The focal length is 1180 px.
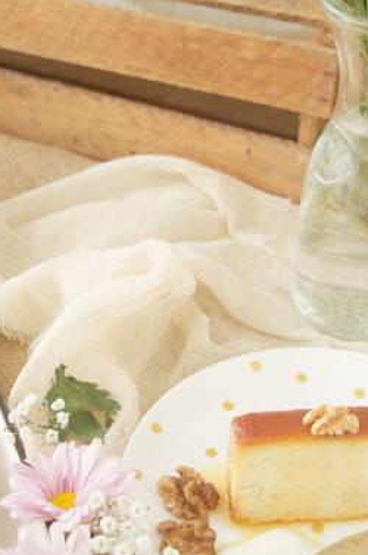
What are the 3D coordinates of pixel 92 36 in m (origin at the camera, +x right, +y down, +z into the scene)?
(-0.10, -0.26, 1.27)

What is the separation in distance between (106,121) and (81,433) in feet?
1.53

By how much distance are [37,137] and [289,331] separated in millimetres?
459

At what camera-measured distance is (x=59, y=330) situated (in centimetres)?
102

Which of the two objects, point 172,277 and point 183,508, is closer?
point 183,508

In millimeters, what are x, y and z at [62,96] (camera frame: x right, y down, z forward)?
(-138, -206, 1335)

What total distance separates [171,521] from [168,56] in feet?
1.83

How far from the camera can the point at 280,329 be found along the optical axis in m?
1.08

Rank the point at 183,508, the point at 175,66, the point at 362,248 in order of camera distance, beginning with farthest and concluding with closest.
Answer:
the point at 175,66, the point at 362,248, the point at 183,508

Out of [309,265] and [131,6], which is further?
[131,6]

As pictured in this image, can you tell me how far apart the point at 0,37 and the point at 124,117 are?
168 millimetres

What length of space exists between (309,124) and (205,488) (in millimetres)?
454

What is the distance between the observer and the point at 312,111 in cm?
119

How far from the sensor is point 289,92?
3.90ft

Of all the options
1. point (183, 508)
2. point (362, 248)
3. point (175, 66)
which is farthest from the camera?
point (175, 66)

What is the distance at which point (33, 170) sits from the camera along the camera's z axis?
1340mm

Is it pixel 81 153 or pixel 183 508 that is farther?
pixel 81 153

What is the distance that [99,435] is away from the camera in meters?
0.98

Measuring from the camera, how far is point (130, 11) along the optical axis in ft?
4.06

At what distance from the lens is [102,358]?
103 cm

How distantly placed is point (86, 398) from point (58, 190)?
34cm

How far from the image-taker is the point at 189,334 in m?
1.08

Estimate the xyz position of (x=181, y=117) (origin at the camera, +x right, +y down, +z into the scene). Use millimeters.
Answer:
(-2, -174, 1279)
